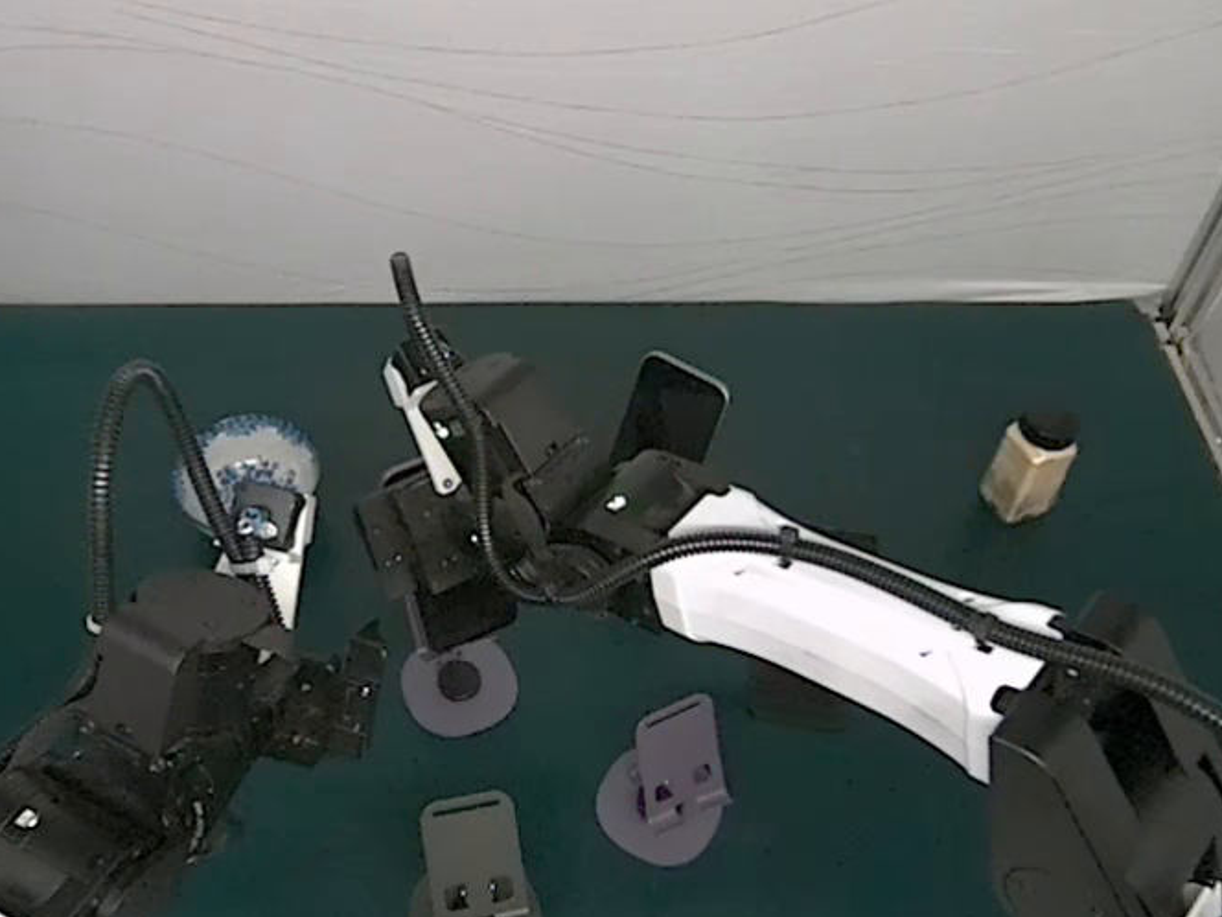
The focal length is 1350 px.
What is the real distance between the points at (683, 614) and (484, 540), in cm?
11.3
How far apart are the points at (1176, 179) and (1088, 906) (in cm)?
85.0
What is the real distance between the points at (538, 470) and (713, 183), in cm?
56.5
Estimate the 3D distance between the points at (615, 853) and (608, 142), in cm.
58.9
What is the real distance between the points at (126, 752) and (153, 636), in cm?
5.5
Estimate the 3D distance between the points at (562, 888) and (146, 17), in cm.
71.9
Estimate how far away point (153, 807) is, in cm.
56.9
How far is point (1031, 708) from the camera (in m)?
0.516
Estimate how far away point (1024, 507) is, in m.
1.077
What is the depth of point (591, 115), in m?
1.119
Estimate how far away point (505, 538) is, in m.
0.684
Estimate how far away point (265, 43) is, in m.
1.058
